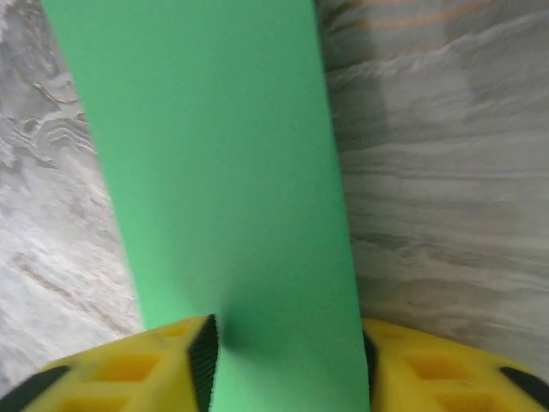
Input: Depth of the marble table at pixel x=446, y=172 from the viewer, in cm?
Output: Depth: 6.4 cm.
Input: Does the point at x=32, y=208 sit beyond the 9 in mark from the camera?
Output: No
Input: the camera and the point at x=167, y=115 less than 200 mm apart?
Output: Yes
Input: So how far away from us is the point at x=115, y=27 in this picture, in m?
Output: Maybe 0.087 m.
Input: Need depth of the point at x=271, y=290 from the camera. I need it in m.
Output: The camera is 0.083 m from the point at x=271, y=290.
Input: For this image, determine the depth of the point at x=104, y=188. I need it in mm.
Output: 130 mm, roughly.
